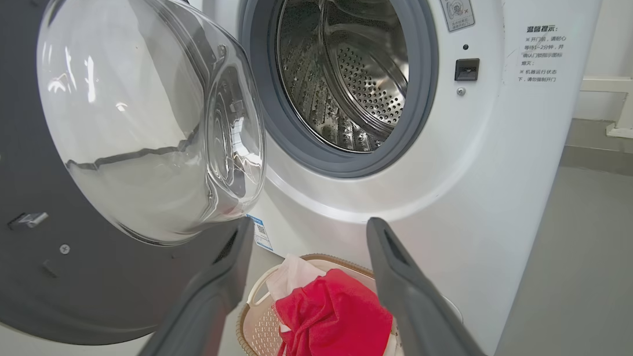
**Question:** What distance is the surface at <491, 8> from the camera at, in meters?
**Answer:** Approx. 0.281 m.

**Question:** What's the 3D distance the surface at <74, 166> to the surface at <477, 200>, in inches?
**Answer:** Approx. 16.4 in.

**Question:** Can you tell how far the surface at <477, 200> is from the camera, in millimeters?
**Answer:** Approx. 357 mm.

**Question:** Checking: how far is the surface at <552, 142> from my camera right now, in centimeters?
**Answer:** Approx. 28.6 cm.

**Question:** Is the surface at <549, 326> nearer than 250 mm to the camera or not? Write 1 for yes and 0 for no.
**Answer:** 0

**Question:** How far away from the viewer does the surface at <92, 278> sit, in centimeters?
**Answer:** Approx. 21.6 cm.

